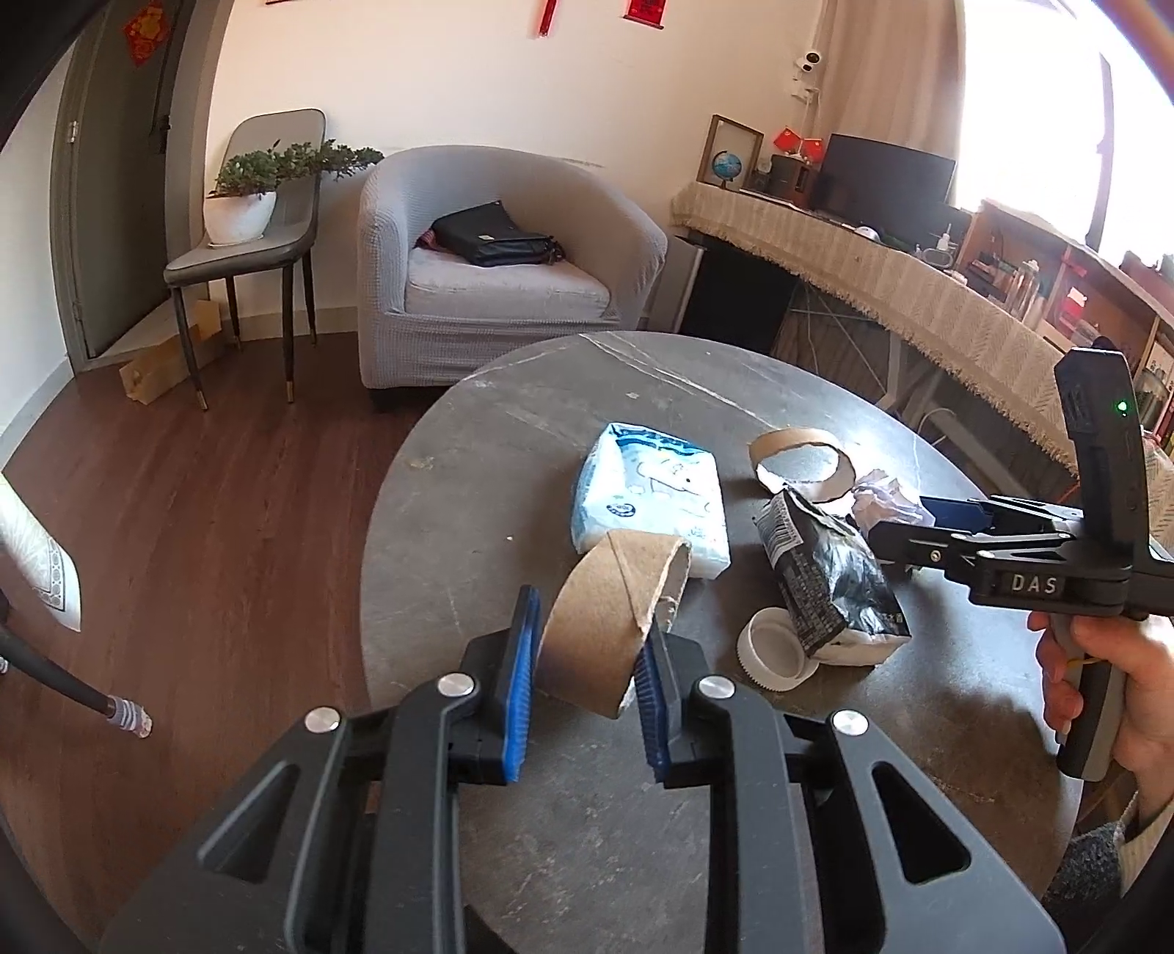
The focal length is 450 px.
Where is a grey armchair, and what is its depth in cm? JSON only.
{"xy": [438, 316], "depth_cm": 88.2}
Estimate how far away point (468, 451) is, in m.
0.200
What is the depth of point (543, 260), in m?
1.078
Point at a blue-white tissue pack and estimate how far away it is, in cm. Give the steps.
Pixel: (642, 478)
Edge pixels: (578, 483), (723, 513)
Apparent span = sqrt((723 - 578)^2 + (513 - 483)^2) = 148 px
True span: about 5.9 cm
Distance = focal length * true span / apparent span = 450 * 5.9 / 148 = 17.9 cm
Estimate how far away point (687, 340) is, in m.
0.378
